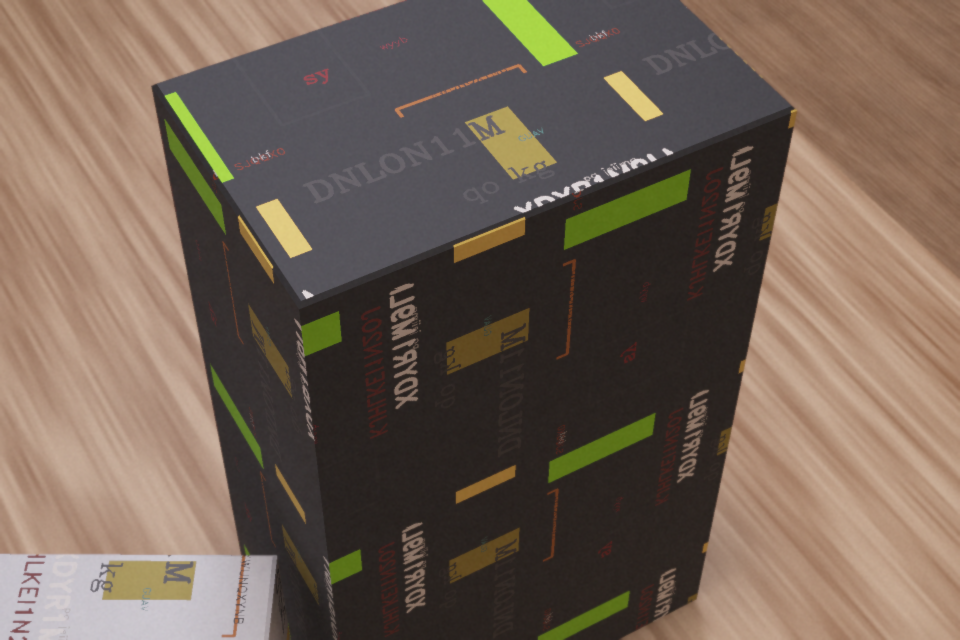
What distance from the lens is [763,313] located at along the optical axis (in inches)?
18.43

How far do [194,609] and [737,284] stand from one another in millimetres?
126

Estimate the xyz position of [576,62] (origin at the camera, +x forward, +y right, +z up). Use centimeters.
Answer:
(28.7, 1.8, 4.7)

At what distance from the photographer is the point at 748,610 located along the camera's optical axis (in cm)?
40.0

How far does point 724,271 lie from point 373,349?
77mm

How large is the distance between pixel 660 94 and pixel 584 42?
0.020 m

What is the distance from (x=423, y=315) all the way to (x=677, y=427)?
9.1 centimetres

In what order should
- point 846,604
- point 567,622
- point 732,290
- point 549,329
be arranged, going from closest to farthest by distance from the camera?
1. point 549,329
2. point 732,290
3. point 567,622
4. point 846,604

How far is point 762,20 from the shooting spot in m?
2.043

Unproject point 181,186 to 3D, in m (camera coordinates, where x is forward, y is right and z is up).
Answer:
(0.292, -0.056, 0.025)

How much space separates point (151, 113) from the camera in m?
0.526

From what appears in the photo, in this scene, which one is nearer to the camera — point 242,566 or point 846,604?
point 242,566

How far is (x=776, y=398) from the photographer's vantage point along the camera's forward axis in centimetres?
44.6

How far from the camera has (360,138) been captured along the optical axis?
0.895ft

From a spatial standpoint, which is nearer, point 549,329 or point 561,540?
point 549,329

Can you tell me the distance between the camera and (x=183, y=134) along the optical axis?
0.274 m

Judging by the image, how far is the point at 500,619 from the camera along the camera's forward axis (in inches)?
13.91
